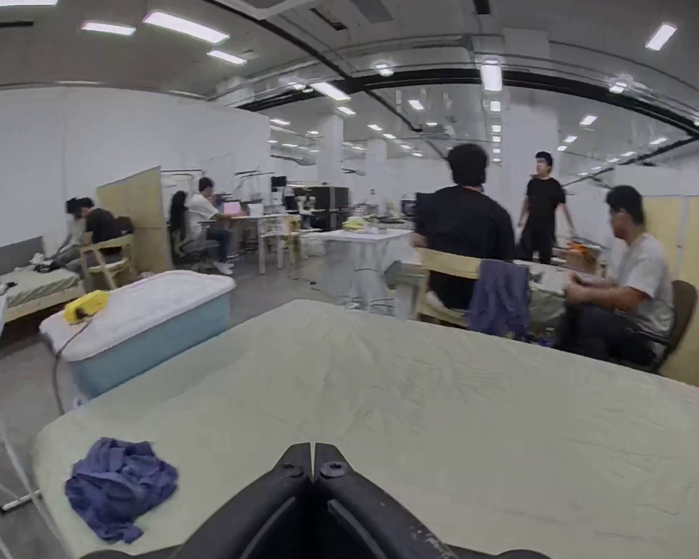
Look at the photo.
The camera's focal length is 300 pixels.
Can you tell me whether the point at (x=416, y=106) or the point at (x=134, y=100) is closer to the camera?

point at (x=134, y=100)

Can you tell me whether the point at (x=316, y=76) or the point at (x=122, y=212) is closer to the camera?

point at (x=122, y=212)

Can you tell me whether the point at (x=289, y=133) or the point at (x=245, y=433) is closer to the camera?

point at (x=245, y=433)

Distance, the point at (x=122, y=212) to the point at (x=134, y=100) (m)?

2.17

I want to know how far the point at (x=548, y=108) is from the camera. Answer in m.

4.88

